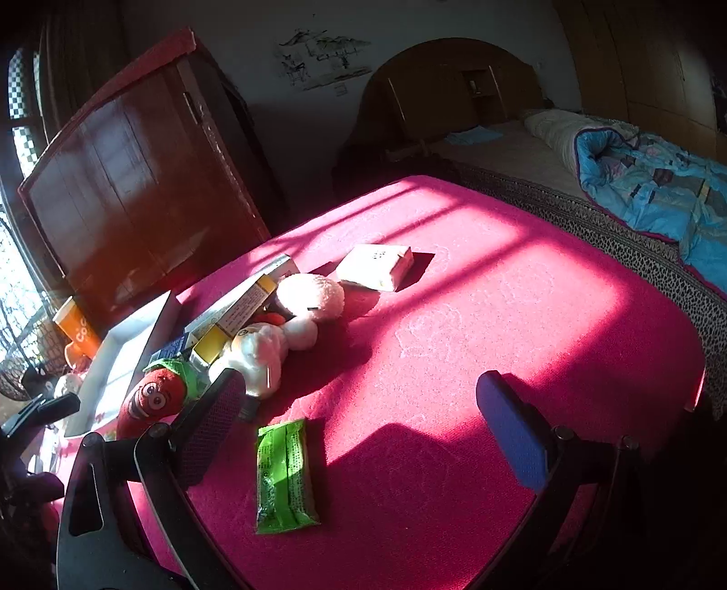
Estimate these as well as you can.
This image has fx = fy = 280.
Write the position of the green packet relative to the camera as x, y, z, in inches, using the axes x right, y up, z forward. (-2.1, -4.9, 6.3)
